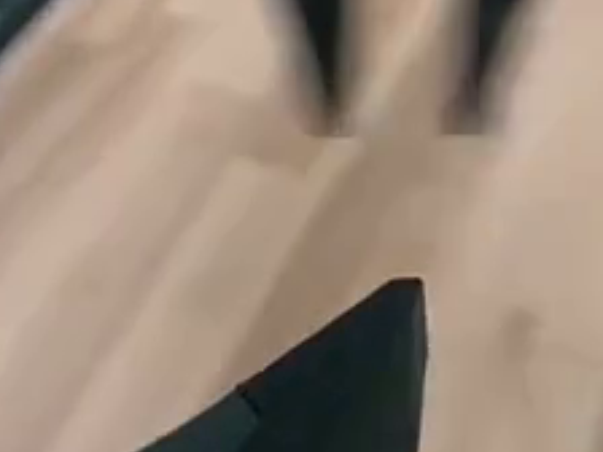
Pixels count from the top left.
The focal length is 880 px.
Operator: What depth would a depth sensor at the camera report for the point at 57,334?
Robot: 432 mm
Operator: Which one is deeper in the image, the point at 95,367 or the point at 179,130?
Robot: The point at 179,130
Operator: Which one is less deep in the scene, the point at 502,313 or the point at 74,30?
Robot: The point at 502,313
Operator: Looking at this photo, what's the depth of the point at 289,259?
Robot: 440 mm
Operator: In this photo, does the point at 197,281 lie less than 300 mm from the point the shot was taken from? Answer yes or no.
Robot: No
